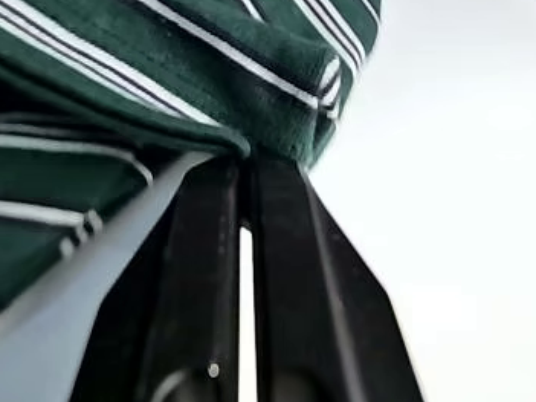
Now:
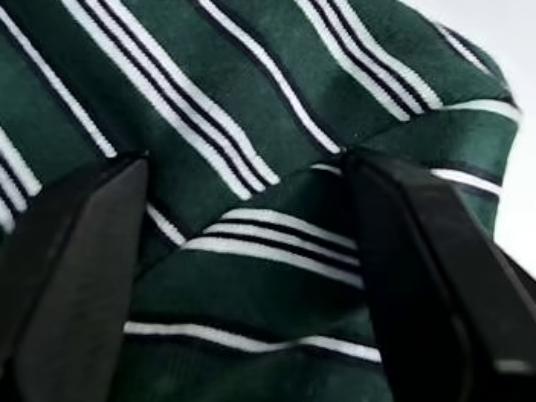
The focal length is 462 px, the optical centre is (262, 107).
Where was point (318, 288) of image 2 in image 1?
moved
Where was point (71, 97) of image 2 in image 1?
moved
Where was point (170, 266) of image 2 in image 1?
moved
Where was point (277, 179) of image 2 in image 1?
moved
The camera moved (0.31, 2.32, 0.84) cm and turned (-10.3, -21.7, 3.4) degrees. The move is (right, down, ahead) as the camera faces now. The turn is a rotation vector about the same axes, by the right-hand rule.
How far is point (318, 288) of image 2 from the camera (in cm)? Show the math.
In image 1: it moved, so can't triangulate
Estimated depth ≈ 9.2 cm
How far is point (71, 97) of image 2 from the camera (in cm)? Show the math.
In image 1: it moved, so can't triangulate
Estimated depth ≈ 10.1 cm
